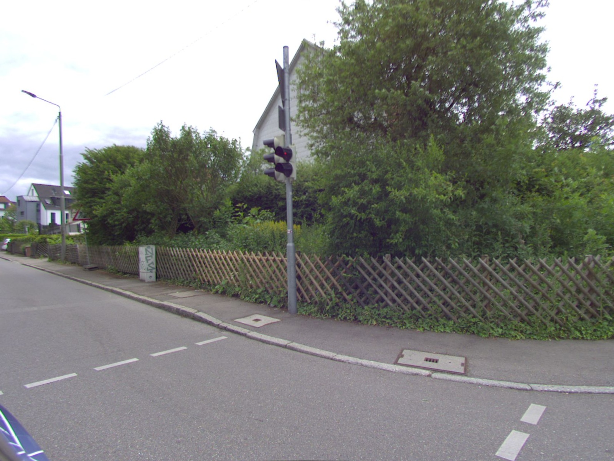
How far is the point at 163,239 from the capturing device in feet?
44.2

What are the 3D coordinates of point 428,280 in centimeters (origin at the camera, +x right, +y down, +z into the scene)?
(189, 76, 598)

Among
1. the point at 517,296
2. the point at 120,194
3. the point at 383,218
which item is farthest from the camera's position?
the point at 120,194

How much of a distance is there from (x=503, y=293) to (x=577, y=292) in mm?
927

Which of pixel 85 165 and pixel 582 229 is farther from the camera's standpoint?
pixel 85 165

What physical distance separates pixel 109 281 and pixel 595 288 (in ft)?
43.2

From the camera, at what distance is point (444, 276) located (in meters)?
6.18

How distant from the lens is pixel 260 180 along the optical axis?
14481 millimetres

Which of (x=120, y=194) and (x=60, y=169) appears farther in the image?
(x=60, y=169)

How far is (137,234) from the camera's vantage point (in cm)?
1490

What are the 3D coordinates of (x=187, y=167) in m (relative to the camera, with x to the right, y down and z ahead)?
(-4.32, -2.22, 13.84)

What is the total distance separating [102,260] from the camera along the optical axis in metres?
16.5

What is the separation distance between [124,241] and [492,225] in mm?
14718

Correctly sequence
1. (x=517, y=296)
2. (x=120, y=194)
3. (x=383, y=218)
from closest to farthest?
(x=517, y=296) → (x=383, y=218) → (x=120, y=194)

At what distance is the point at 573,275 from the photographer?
537cm

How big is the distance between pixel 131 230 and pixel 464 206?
1388 centimetres

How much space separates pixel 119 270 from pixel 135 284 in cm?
354

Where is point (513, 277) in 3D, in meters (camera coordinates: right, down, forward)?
(2.93, 0.64, 5.43)

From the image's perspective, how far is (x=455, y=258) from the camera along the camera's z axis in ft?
19.6

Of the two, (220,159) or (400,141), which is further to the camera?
(220,159)

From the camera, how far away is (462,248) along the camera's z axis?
6.28 metres

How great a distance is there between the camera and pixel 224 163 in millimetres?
12335

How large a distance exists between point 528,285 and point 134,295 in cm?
867
